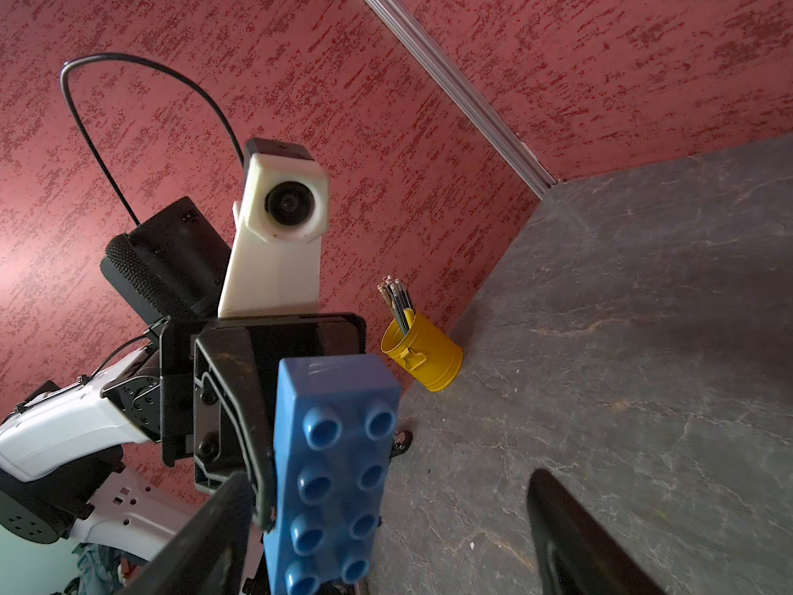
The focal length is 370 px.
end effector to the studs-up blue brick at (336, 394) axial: 12 mm
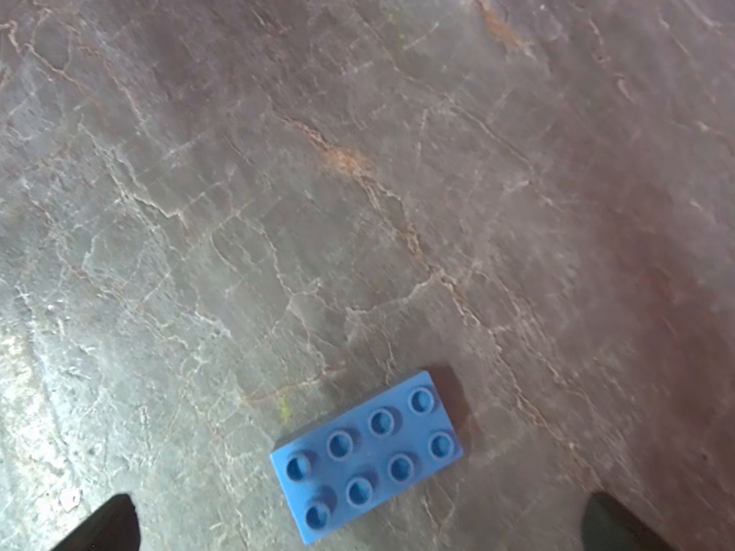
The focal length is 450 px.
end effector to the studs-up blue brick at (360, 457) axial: 52 mm
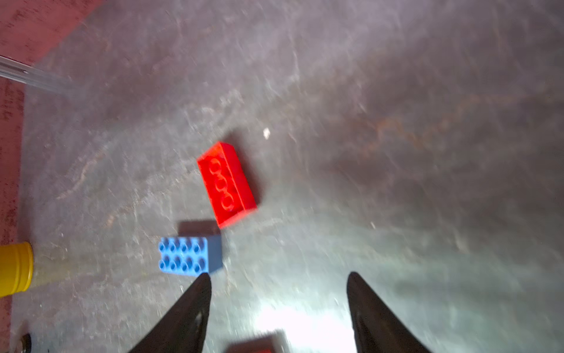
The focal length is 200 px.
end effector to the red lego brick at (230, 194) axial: 81 mm
